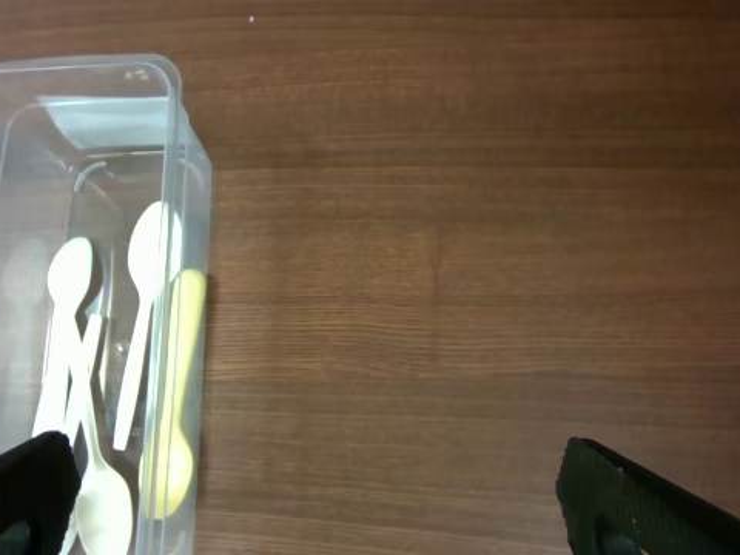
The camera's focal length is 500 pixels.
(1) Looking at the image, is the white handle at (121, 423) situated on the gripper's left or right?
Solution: Going by the photo, left.
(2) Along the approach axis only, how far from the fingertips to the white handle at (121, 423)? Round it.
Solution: Roughly 19 centimetres.
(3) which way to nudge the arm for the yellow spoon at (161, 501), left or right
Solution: Confirmed: left.
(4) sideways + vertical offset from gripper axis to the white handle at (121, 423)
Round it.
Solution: Shift 13 centimetres left and 16 centimetres down.
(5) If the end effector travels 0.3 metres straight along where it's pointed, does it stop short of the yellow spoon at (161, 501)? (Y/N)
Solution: N.
